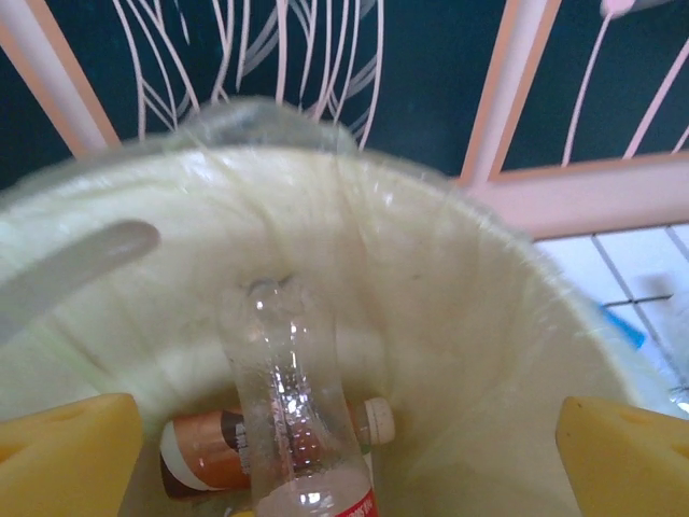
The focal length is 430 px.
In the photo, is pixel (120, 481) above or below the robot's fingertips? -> below
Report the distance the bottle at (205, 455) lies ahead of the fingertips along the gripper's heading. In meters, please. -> ~0.131 meters
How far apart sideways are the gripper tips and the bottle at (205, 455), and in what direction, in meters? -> left by 0.096 meters
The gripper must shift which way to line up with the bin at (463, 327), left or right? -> right
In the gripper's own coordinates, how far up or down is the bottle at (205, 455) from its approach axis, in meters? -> down by 0.175 meters
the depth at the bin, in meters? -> ~0.192 meters
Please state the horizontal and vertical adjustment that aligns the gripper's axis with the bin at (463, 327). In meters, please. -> right by 0.053 meters; down by 0.040 meters
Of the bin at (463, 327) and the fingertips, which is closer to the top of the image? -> the bin at (463, 327)
